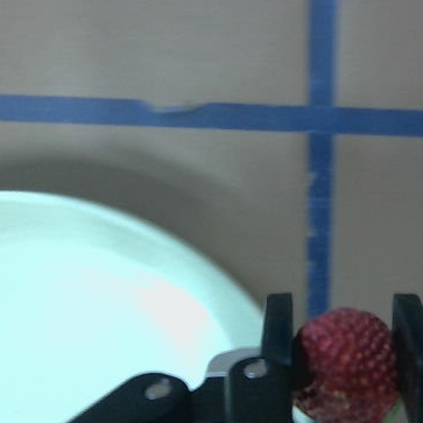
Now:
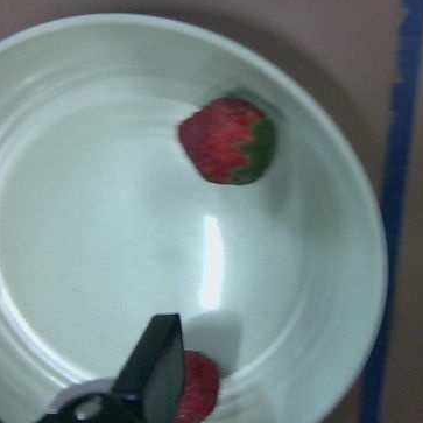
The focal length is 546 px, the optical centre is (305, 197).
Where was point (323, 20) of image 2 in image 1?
[230, 180]
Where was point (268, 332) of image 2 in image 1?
out of view
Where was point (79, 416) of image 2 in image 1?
on the gripper
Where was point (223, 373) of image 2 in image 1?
out of view
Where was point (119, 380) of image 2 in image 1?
on the gripper
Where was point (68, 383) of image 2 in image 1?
out of view
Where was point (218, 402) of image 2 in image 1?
out of view
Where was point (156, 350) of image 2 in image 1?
on the gripper
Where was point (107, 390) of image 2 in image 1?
on the gripper
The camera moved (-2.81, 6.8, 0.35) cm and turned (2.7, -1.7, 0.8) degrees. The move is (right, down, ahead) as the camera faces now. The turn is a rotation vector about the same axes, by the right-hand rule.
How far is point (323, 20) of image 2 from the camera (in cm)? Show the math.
Match in image 1: (230, 180)
Lens distortion: small
Without the rotation = (230, 180) rotated by (-2.7, 1.7, -0.8) degrees = (246, 207)
Disparity in y = 207 - 20 = 187 px
Pixels from centre = 207 - 197 = 10 px
Depth = (focal length * move down - pixels from centre * move ahead) / disparity = (546 * 6.8 - 10 * 0.35) / 187 = (3712.8 - 3.5) / 187 = 3709.3 / 187 = 19.8 cm
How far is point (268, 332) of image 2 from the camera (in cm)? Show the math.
Match in image 1: out of view, so can't triangulate
Depth by eye ≈ 23.4 cm
